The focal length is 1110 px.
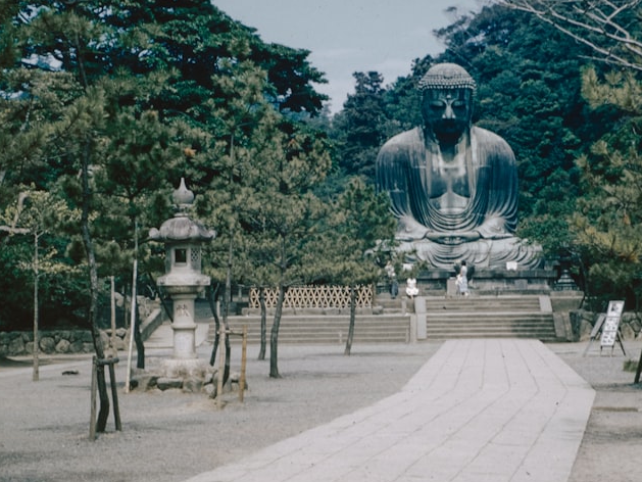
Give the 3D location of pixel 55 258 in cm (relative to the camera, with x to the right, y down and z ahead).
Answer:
(-611, 41, 2560)

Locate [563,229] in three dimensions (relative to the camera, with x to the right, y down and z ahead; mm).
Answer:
(7839, -380, 35918)

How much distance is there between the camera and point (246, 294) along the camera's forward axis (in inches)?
1436

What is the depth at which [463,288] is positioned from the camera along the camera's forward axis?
35.5m

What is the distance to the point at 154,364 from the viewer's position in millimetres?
21899

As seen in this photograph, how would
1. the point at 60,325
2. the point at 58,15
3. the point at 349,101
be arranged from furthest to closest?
the point at 349,101 → the point at 60,325 → the point at 58,15

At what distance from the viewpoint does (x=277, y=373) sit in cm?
1826

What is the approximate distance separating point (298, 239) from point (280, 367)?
9.67 feet

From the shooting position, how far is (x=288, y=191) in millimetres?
18813

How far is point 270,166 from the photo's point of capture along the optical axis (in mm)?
18491

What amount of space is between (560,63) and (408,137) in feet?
62.0

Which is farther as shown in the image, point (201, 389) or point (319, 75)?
point (319, 75)

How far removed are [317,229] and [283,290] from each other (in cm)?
126

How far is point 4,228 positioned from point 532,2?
13.3 metres

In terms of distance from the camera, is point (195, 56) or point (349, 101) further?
point (349, 101)

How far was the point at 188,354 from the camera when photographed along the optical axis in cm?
1626

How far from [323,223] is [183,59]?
17.9m

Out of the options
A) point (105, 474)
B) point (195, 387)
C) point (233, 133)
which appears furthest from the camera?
point (233, 133)

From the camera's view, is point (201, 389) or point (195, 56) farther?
point (195, 56)

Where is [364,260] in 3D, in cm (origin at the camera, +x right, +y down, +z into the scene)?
(92, 42, 2341)

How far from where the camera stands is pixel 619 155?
13.2m

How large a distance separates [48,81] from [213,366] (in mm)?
9394

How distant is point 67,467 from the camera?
9009 mm
